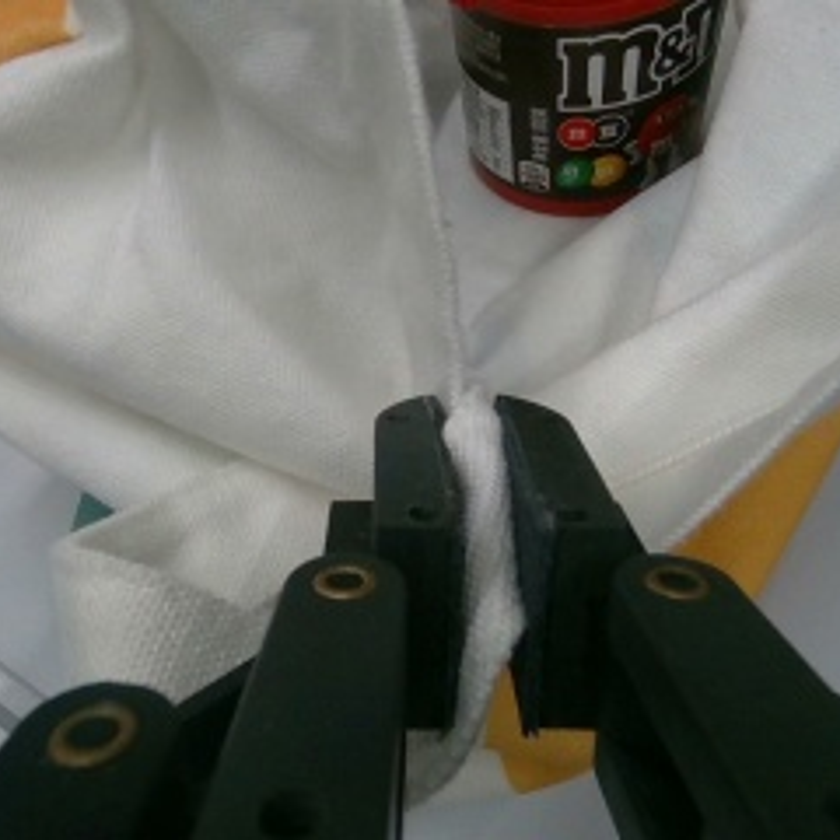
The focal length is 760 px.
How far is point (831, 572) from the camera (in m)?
0.151
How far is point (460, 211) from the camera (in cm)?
21.1
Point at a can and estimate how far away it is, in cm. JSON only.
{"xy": [586, 71], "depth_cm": 16.5}
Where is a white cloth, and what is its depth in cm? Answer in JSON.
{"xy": [169, 239], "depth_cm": 11.4}
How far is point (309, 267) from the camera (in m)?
0.117
